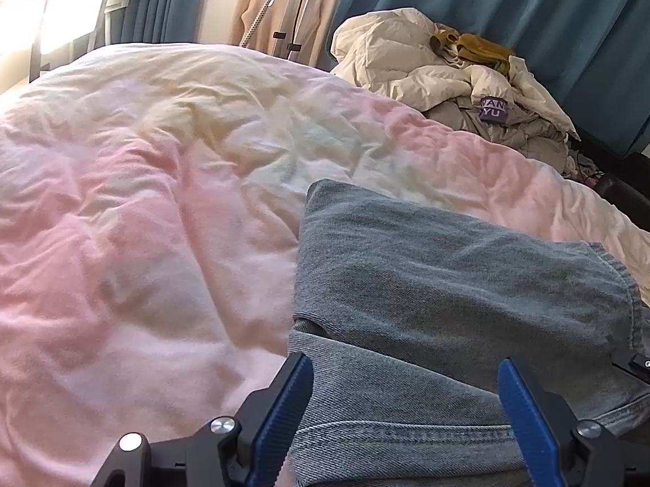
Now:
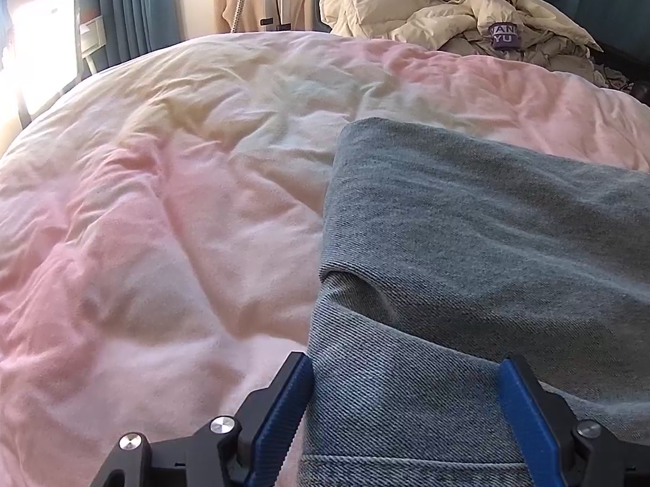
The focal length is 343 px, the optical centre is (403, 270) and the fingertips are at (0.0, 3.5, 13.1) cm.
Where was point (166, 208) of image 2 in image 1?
[182, 215]
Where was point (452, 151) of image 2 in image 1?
[423, 223]
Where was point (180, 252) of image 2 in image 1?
[194, 261]
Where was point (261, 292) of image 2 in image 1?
[264, 313]
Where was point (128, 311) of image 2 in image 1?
[146, 303]
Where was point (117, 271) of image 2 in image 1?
[138, 264]
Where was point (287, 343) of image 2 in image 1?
[282, 359]
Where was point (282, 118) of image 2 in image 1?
[293, 158]
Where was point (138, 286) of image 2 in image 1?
[158, 283]
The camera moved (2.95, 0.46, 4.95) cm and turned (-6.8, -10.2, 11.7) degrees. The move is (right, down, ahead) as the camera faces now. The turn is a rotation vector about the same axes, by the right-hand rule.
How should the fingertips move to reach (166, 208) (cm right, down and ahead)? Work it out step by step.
Same point in image 1: (182, 215)
Lens distortion: too large to triangulate
Estimated depth ≈ 19.2 cm
Right of the camera ≈ -16.3 cm
Down from the camera ≈ -4.3 cm
Offset = (right, down, depth) - fingertips = (-16.3, -4.3, 19.2) - (0.0, 3.5, 13.1) = (-16.3, -7.8, 6.1) cm
Would closing now pinch that exact spot? no
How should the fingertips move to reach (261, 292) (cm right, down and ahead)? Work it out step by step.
Same point in image 1: (264, 313)
Lens distortion: small
Corrected for the turn = (264, 313) rotated by (6.8, 10.2, -11.7) degrees = (338, 291)
Disparity in x = 338 - 261 = 77 px
Pixels from centre = 338 - 403 = -65 px
Depth = (focal length * move right - pixels from centre * move ahead) / disparity = (343 * 2.95 - (-65) * 4.95) / 77 = (1011.85 - (-321.75)) / 77 = 1333.6 / 77 = 17.3 cm
Right of the camera ≈ -7.6 cm
Down from the camera ≈ 1.2 cm
Offset = (right, down, depth) - fingertips = (-7.6, 1.2, 17.3) - (0.0, 3.5, 13.1) = (-7.6, -2.3, 4.2) cm
Would closing now pinch that exact spot? no
